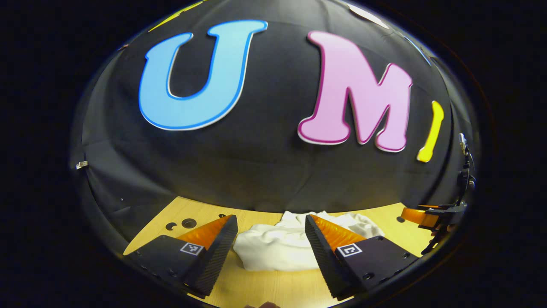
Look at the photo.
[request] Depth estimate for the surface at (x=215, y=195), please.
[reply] 16.0 in
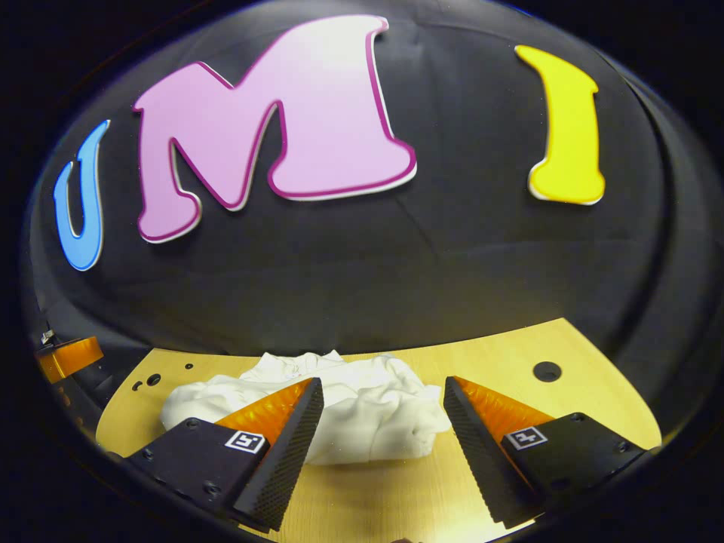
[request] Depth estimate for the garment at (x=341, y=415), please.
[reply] 11.9 in
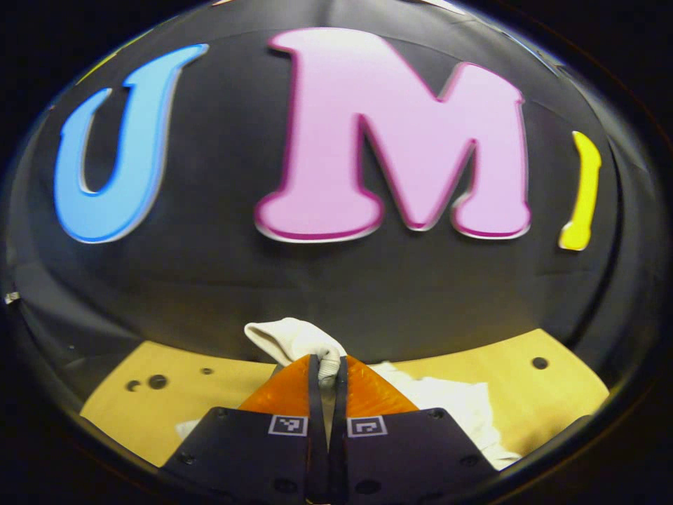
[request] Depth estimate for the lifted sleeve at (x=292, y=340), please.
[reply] 5.9 in
